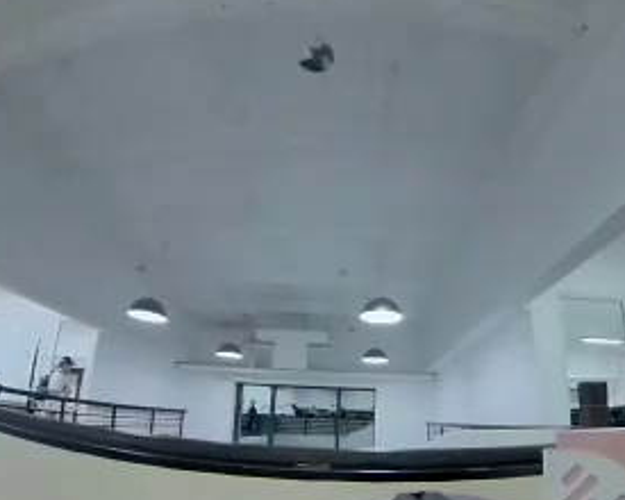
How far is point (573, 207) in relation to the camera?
1801mm

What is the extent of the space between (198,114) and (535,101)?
2.862 metres

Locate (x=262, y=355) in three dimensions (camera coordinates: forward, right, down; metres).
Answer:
(6.423, -0.999, 1.962)

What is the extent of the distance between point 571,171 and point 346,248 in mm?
3058

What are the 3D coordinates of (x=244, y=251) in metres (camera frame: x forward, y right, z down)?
(4.894, -0.939, 0.006)

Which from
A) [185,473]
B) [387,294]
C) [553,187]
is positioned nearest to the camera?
[185,473]

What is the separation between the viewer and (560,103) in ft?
6.645

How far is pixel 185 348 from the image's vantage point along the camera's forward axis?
677.6 cm

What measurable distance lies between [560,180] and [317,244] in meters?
3.102

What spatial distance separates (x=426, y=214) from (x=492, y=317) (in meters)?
1.396

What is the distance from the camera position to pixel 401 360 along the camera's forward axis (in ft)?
20.196

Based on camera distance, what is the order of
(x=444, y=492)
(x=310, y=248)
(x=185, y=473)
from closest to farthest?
(x=444, y=492)
(x=185, y=473)
(x=310, y=248)

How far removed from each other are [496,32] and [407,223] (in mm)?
2350

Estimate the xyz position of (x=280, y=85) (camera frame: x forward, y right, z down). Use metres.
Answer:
(2.827, -0.296, -1.341)

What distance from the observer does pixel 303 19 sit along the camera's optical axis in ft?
7.590

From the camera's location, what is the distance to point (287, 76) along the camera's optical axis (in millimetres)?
2750

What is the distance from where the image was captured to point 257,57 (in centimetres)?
264.1

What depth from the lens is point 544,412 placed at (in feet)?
7.606

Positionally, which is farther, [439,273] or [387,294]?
[387,294]

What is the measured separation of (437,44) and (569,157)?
1236mm

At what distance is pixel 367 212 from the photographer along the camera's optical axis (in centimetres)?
395.1

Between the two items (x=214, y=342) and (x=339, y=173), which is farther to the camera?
(x=214, y=342)

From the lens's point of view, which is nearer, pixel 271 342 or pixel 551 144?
pixel 551 144
